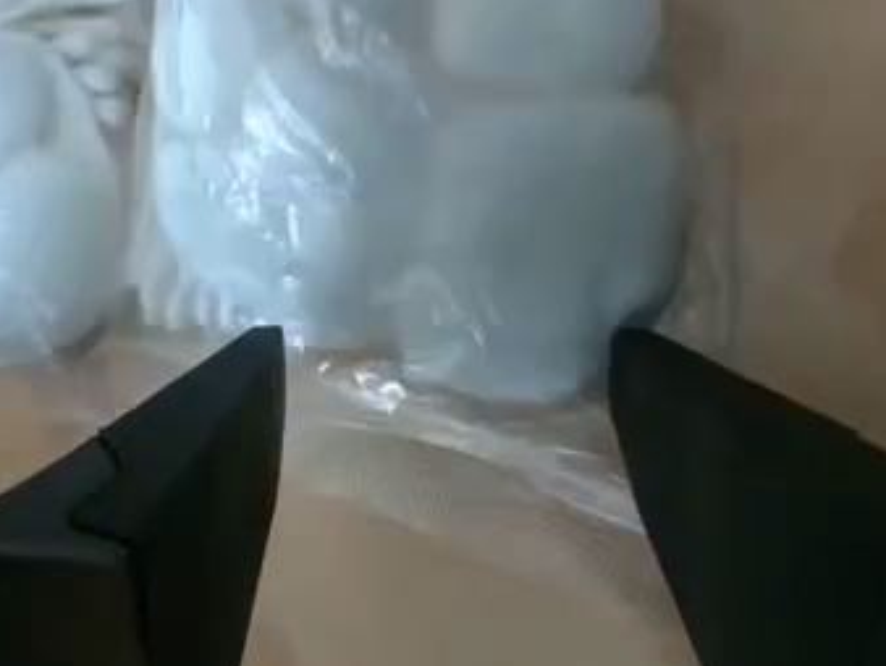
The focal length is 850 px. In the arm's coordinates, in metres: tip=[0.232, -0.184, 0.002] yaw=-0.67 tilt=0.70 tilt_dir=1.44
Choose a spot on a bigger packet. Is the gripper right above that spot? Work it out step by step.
Bigger packet: pixel (431, 132)
Going straight down, the gripper lands at: (452, 366)
Offset right in the image ~ 0.000 m
Offset up in the image ~ 0.028 m
Image right, in the arm's axes = (cos(yaw), sin(yaw)) = (cos(-0.67), sin(-0.67)) = (0.784, -0.621)
Image up, in the arm's axes = (-sin(yaw), cos(yaw)) = (0.621, 0.784)
Move = offset right * image right + offset up * image up = 0.000 * (0.784, -0.621) + 0.028 * (0.621, 0.784) = (0.017, 0.022) m
Target = tip + move = (0.232, -0.184) + (0.017, 0.022) = (0.249, -0.162) m
Distance to move = sqrt(0.017**2 + 0.022**2) = 0.028 m
Lined up (within 0.02 m)? 0.028 >= 0.02, so no
